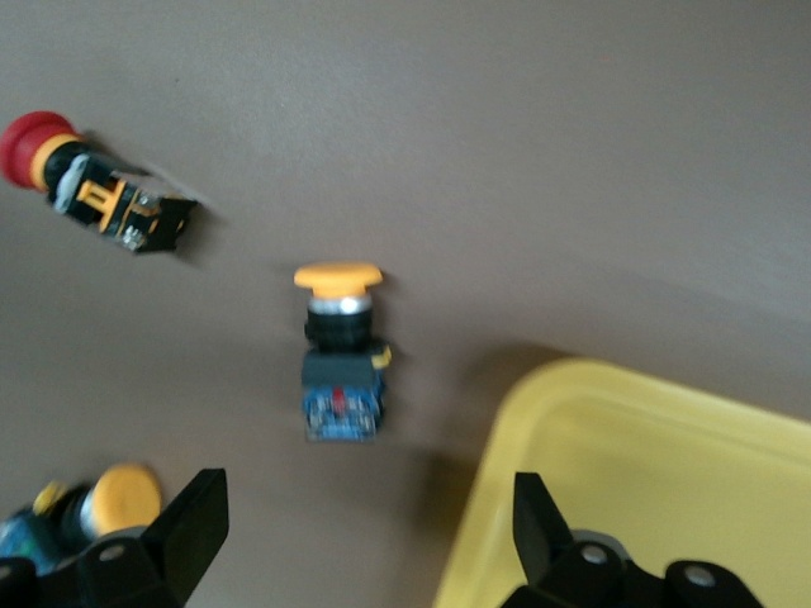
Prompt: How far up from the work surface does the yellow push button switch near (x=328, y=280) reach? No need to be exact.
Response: 27 millimetres

